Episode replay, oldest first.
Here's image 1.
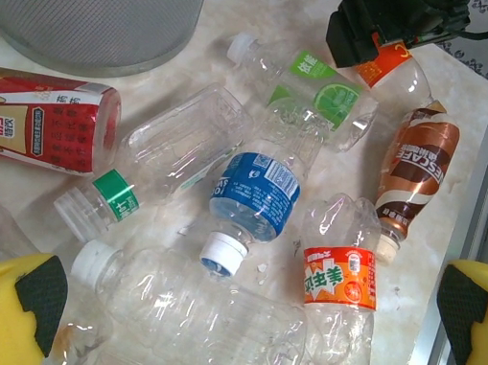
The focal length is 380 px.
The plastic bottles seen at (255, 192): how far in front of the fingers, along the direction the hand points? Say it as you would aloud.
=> seven inches
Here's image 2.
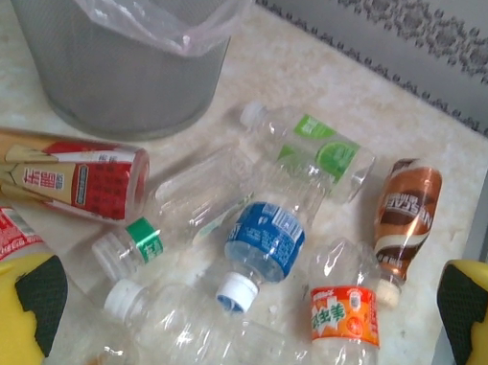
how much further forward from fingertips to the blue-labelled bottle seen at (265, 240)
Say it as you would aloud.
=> seven inches
